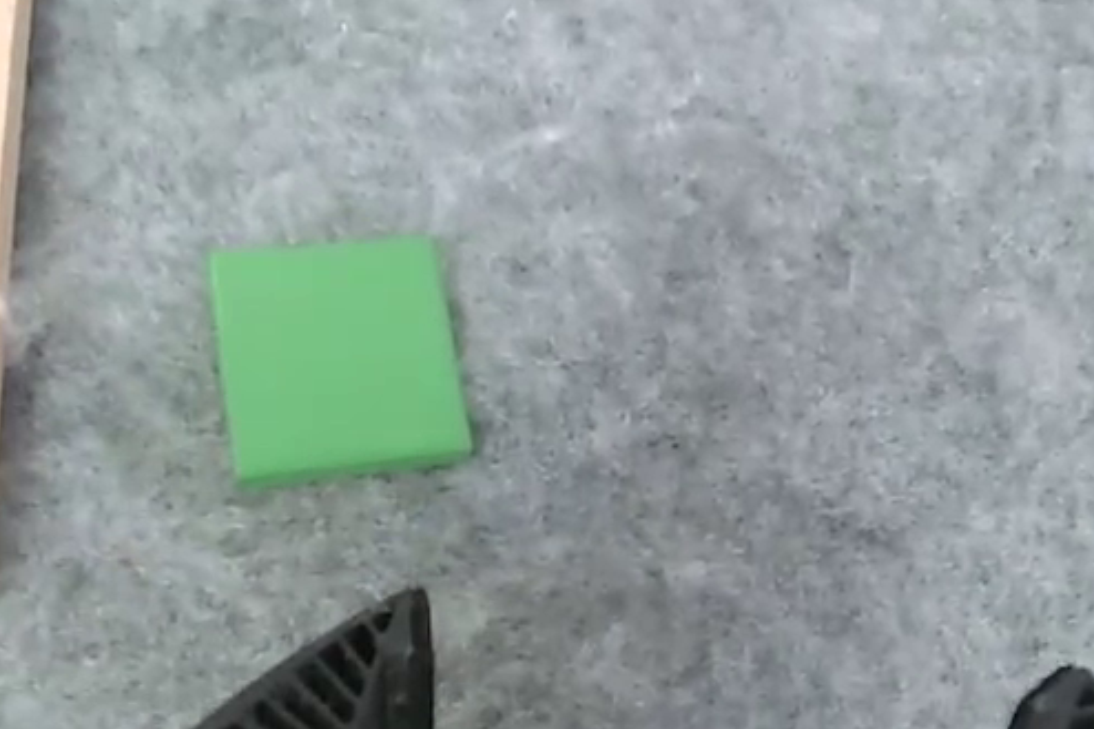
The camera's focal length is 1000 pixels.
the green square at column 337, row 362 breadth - 4 cm.
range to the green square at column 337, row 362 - 15 cm.
